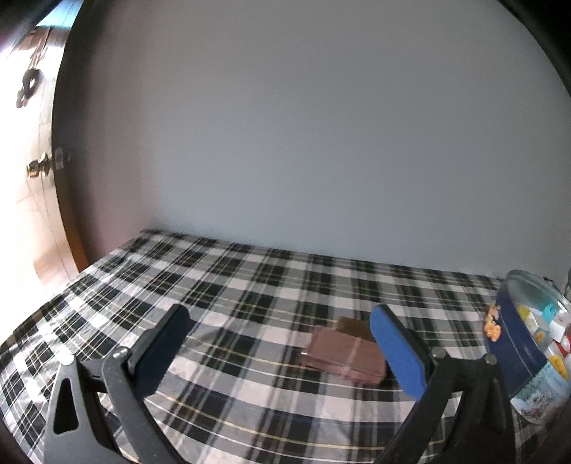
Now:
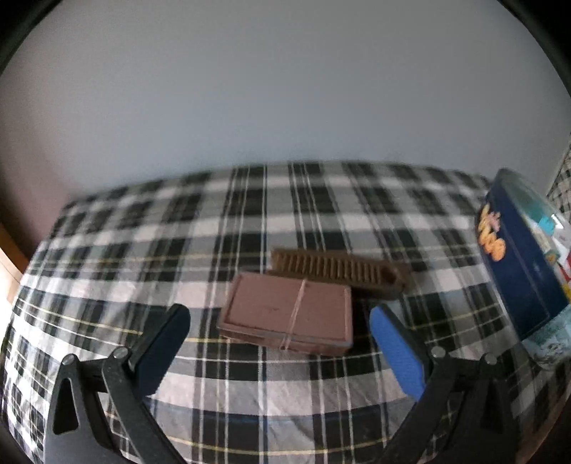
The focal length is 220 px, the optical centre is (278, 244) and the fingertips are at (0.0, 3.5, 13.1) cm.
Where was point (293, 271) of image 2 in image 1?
[351, 332]
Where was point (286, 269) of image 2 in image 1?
[346, 330]
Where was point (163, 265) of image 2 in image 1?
[253, 310]
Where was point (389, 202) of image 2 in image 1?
[420, 298]
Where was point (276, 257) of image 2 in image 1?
[340, 322]
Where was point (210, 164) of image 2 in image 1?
[290, 247]
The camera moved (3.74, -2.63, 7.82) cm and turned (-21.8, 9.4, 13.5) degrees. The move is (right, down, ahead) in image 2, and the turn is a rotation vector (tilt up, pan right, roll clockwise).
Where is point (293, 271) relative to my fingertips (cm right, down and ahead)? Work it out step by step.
In image 1: (351, 332)
Lens distortion: too large to triangulate
Depth by eye ≈ 14.3 cm
Right of the camera = (x − centre x) × depth / focal length = (293 − 278) × 14.3 / 220 = 1.0 cm
Down from the camera = (y − centre y) × depth / focal length = (271 − 244) × 14.3 / 220 = 1.8 cm
From the fingertips = (right, down, depth) − fingertips = (1.0, 1.8, 14.3) − (0.0, 3.5, 13.1) = (1.0, -1.7, 1.2) cm
Is that point where the fingertips would close? no
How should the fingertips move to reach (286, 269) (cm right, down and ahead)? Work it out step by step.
In image 1: (346, 330)
Lens distortion: too large to triangulate
Depth by eye ≈ 14.5 cm
Right of the camera = (x − centre x) × depth / focal length = (286 − 278) × 14.5 / 220 = 0.5 cm
Down from the camera = (y − centre y) × depth / focal length = (269 − 244) × 14.5 / 220 = 1.6 cm
From the fingertips = (right, down, depth) − fingertips = (0.5, 1.6, 14.5) − (0.0, 3.5, 13.1) = (0.5, -1.9, 1.4) cm
Is that point where the fingertips would close? no
